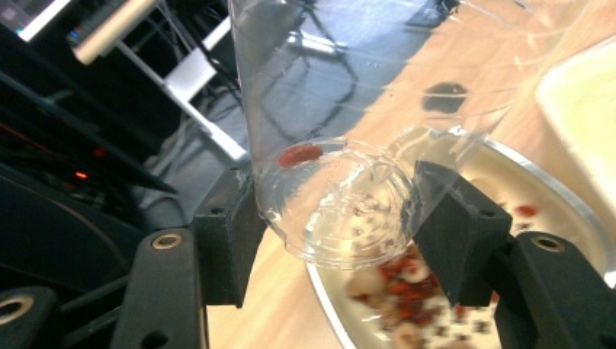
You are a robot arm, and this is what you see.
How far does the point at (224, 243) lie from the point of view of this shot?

Maybe 75 millimetres.

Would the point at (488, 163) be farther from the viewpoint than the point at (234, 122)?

no

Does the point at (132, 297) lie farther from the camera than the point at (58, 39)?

no

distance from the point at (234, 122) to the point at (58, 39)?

approx 884 millimetres

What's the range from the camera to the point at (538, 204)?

It's roughly 184 millimetres from the lens.

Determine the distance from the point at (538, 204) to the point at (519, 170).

22 millimetres

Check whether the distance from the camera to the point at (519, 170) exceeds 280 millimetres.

no

